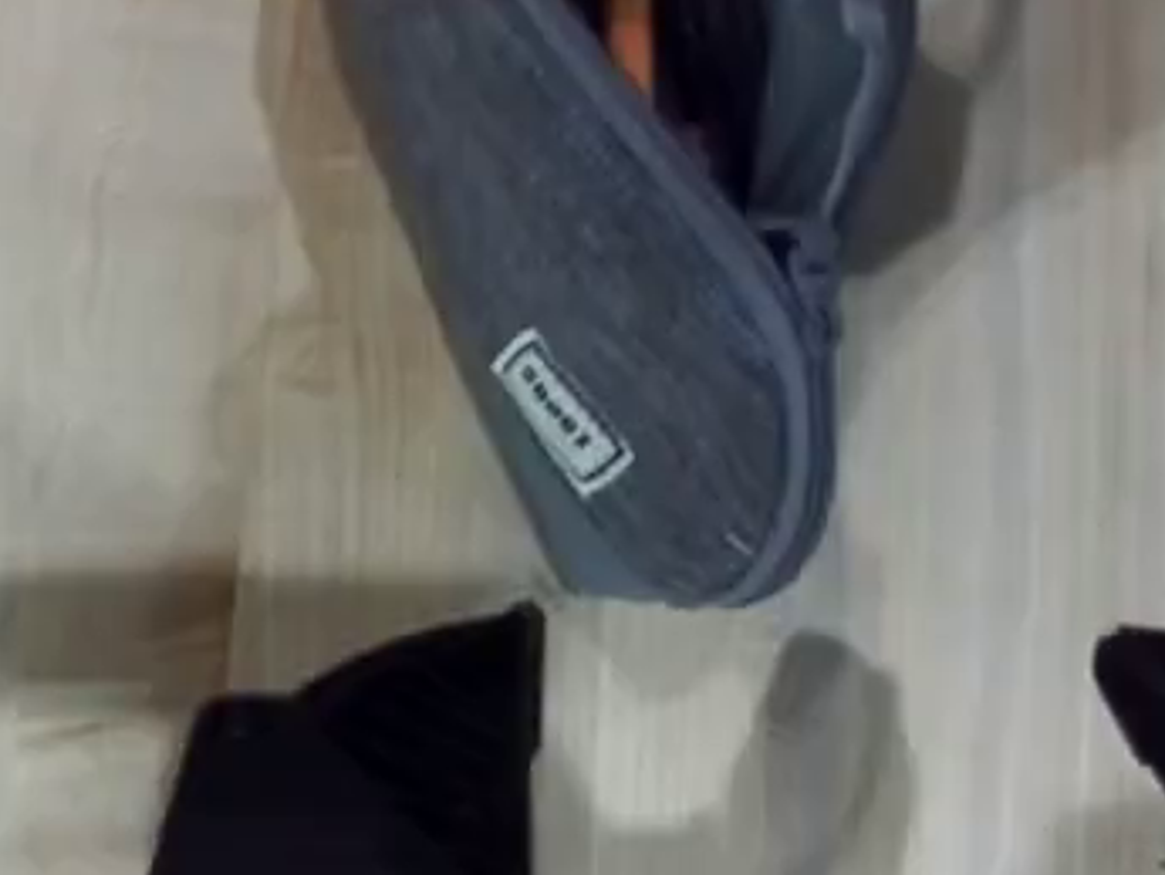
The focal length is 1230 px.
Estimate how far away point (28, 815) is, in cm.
28.1
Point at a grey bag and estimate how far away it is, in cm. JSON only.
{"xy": [629, 268], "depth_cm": 24.5}
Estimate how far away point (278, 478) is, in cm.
30.1
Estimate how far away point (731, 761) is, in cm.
31.9
